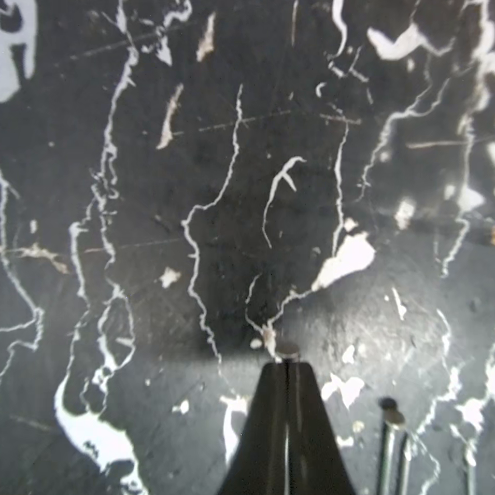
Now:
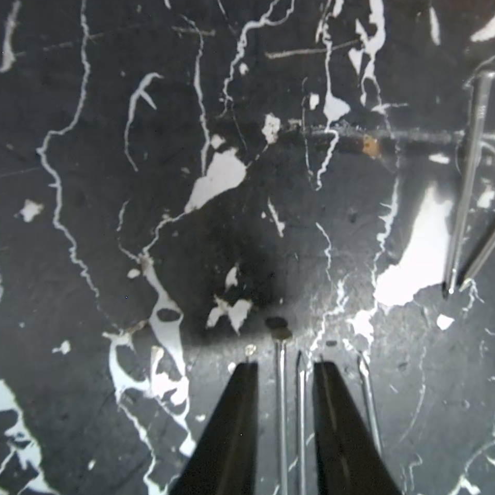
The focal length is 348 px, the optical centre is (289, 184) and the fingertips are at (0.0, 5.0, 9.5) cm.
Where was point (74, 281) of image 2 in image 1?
[200, 346]
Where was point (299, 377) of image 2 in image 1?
[403, 458]
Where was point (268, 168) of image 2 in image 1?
[396, 253]
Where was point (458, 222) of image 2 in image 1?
out of view
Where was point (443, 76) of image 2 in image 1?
out of view
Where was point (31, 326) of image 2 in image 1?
[156, 384]
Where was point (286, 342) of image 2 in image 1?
[395, 423]
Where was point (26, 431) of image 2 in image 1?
[139, 481]
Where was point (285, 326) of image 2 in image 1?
[395, 408]
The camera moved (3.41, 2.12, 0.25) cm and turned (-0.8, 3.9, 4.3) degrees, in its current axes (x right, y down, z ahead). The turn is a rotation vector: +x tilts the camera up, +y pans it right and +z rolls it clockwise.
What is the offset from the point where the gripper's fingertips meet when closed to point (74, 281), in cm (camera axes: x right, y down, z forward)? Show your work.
Same point in image 1: (200, 346)
Lens distortion: small
With the camera's turn undone = (200, 346) rotated by (0.8, -3.9, -4.3) degrees = (187, 350)
Disparity in x = 187 − 74 = 113 px
Pixels from centre = 187 − 289 = -102 px
Depth = (focal length × move right − pixels from centre × move ahead) / disparity = (348 × 3.41 − (-102) × 0.25) / 113 = (1186.68 − (-25.5)) / 113 = 1212.18 / 113 = 10.7 cm
Right of the camera ≈ -6.6 cm
Down from the camera ≈ 2.8 cm
From the fingertips = (right, down, depth) − fingertips = (-6.6, 2.8, 10.7) − (0.0, 5.0, 9.5) = (-6.6, -2.2, 1.2) cm
If I closed now, would that point be between the fingertips? no
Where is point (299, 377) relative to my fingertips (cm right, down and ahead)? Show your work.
Same point in image 1: (403, 458)
Lens distortion: small
With the camera's turn undone = (403, 458) rotated by (0.8, -3.9, -4.3) degrees = (396, 436)
Disparity in x = 396 − 299 = 97 px
Pixels from centre = 396 − 289 = 107 px
Depth = (focal length × move right − pixels from centre × move ahead) / disparity = (348 × 3.41 − 107 × 0.25) / 97 = (1186.68 − 26.75) / 97 = 1159.93 / 97 = 12.0 cm
Right of the camera ≈ 0.4 cm
Down from the camera ≈ 6.2 cm
From the fingertips = (right, down, depth) − fingertips = (0.4, 6.2, 12.0) − (0.0, 5.0, 9.5) = (0.4, 1.2, 2.5) cm
If I closed now, would that point be between the fingertips? no
